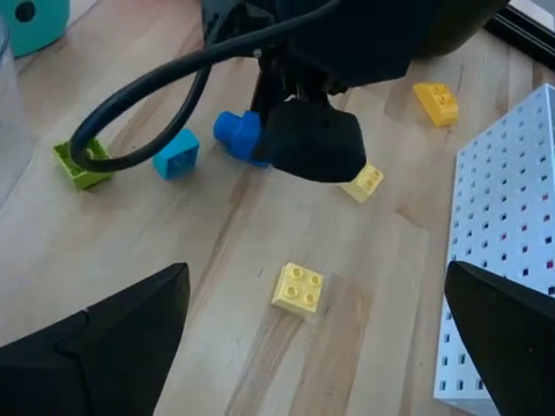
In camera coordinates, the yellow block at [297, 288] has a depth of 0.292 m.
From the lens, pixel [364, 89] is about 0.444 m away.
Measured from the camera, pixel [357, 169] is 0.239 m away.
